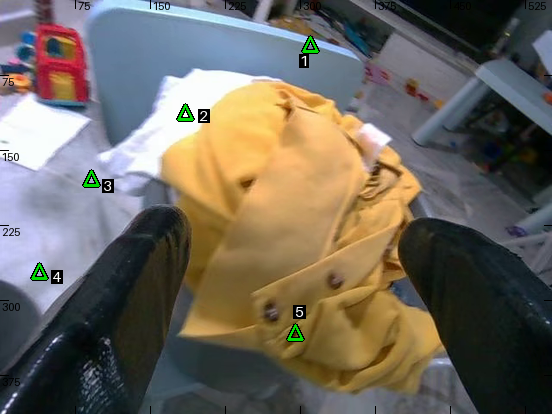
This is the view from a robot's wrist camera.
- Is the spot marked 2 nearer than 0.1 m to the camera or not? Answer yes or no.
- no
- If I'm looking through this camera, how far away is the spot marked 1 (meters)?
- 0.470 m
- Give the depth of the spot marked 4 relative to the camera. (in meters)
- 0.816 m
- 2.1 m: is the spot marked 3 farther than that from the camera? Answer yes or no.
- no
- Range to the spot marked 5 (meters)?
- 0.226 m
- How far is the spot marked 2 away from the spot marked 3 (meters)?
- 0.795 m
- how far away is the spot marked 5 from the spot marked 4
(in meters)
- 0.822 m
